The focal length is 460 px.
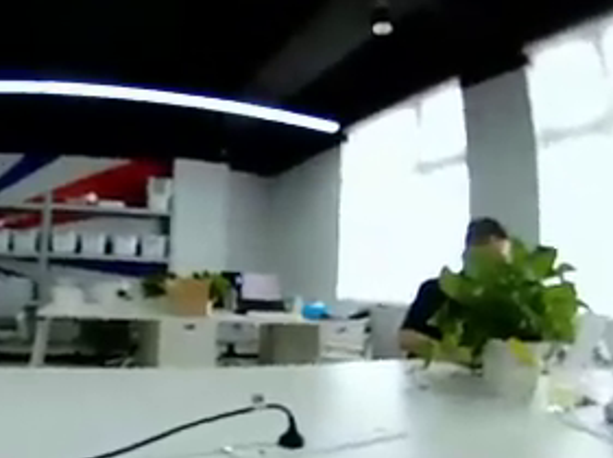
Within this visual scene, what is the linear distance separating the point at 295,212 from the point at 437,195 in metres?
2.183

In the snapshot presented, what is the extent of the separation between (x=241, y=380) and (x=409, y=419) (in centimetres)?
41.6

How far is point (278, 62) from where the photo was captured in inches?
140.15

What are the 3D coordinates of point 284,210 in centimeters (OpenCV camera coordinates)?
(-26.4, -22.9, 563.6)

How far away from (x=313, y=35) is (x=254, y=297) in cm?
209.4

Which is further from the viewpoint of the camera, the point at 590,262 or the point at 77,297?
the point at 77,297

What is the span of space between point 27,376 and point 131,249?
428.3cm

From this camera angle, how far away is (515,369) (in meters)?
0.906

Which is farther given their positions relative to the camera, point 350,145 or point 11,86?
point 350,145

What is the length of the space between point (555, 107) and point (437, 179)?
1.201 m

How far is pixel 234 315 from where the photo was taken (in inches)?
125.14

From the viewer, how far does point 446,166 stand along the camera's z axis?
3535mm

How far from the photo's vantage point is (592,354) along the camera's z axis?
143.5cm

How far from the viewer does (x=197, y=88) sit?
3.938 metres

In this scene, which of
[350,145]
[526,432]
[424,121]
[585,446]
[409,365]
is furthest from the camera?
[350,145]

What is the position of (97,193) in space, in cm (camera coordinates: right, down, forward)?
(-235.7, -47.7, 484.1)

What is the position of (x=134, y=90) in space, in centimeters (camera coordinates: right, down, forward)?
(-142.2, -125.1, 364.8)

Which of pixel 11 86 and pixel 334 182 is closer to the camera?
pixel 11 86

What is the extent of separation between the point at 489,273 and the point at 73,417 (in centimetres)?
93.2

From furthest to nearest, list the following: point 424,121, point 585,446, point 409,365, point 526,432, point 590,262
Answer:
point 424,121
point 590,262
point 409,365
point 526,432
point 585,446

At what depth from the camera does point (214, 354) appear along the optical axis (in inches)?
114.20

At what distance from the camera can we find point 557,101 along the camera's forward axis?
8.713 ft

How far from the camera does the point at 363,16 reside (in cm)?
289.1
